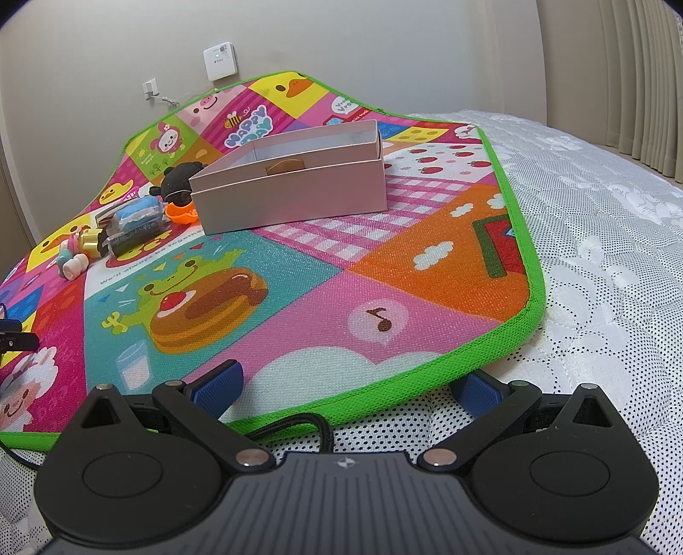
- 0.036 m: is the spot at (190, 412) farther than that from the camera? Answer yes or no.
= yes
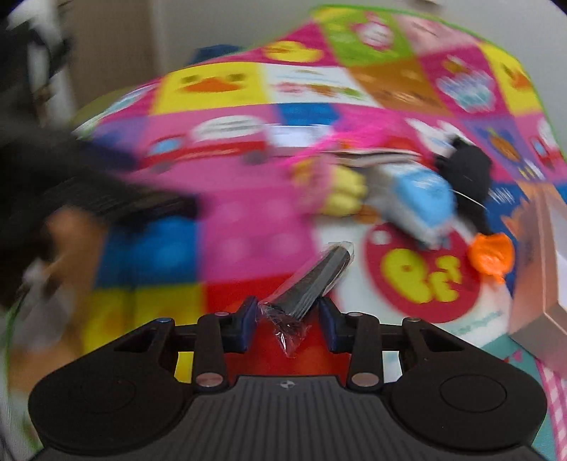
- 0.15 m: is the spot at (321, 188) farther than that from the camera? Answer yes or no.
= yes
